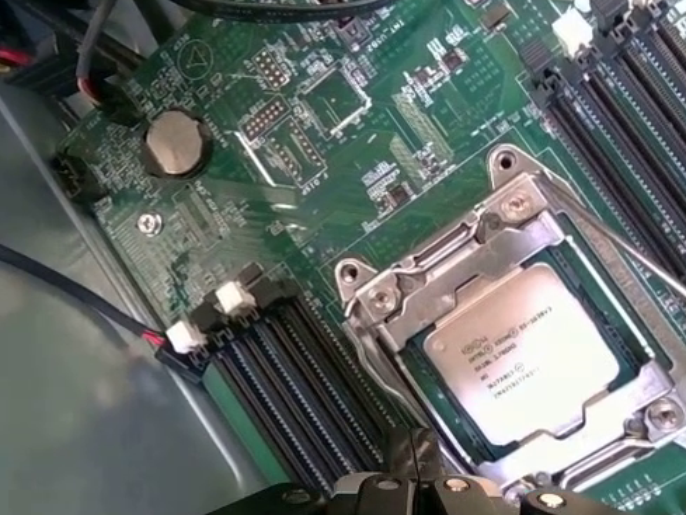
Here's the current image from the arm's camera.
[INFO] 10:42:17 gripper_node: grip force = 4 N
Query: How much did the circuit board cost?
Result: I can't tell the board's price from a photo.
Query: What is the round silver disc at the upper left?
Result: It is a coin cell battery.
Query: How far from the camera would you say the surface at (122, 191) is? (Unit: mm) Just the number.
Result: 189
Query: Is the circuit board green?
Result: Yes, it's green.
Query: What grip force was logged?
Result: 4 N
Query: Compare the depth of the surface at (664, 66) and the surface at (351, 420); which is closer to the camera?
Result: surface at (664, 66)
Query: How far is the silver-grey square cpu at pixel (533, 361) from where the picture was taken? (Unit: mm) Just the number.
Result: 147
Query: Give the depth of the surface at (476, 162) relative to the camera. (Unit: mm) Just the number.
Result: 159
